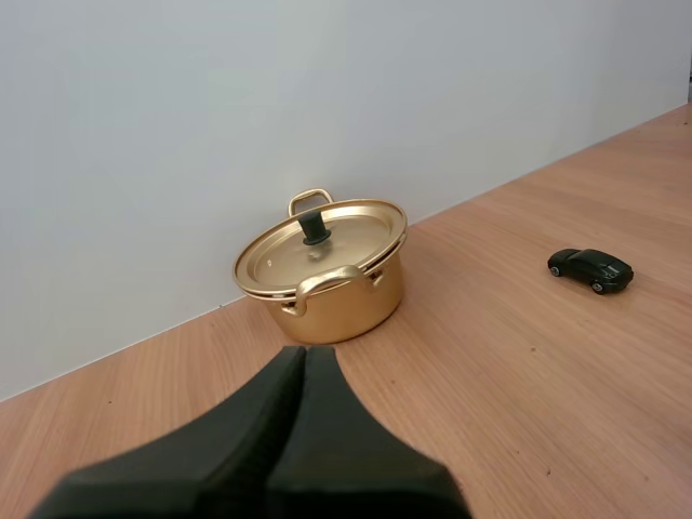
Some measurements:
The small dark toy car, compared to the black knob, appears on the right side in the image.
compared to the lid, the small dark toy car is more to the right in this shot.
